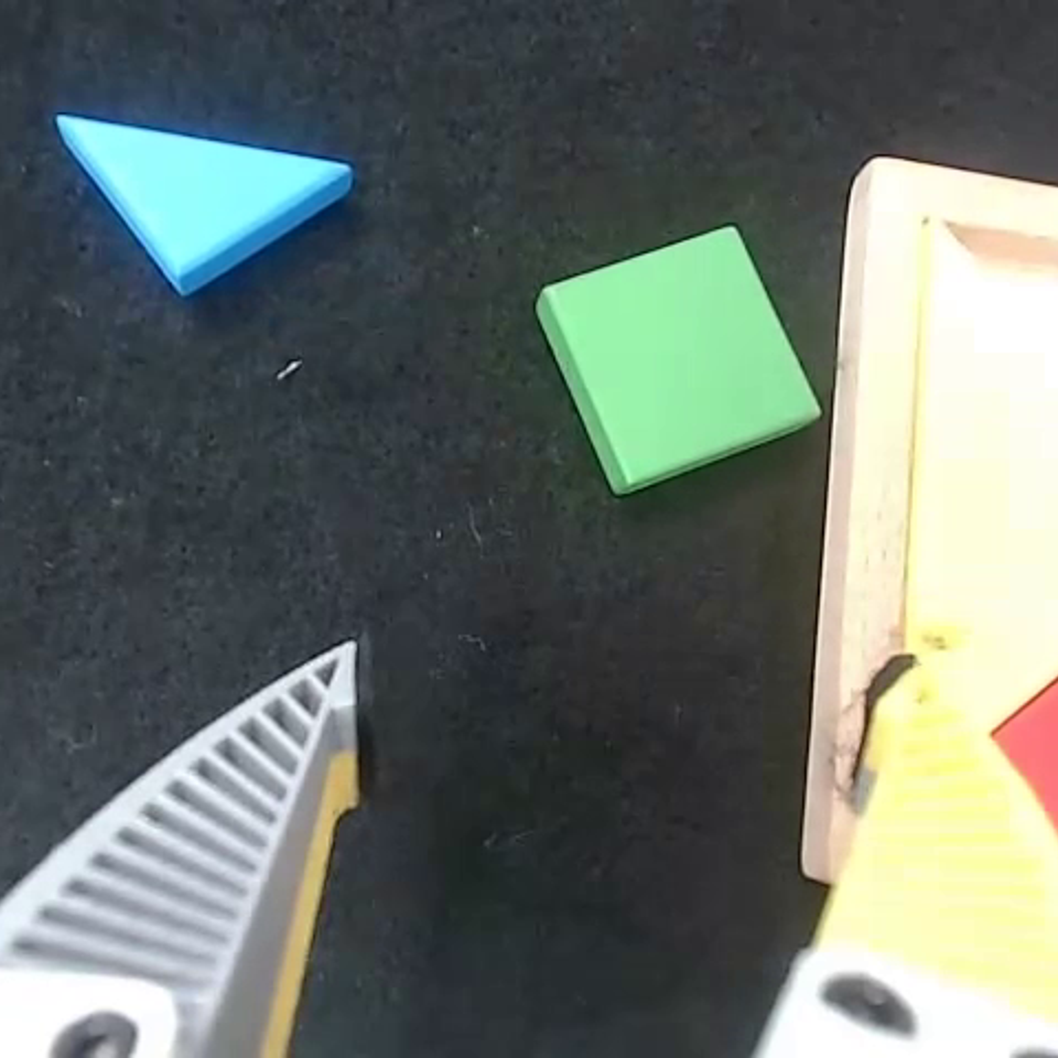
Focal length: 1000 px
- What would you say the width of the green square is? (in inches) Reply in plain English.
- I'd estimate 1.4 inches.
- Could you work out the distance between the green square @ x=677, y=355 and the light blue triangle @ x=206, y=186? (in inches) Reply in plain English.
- Just about 3.2 inches.
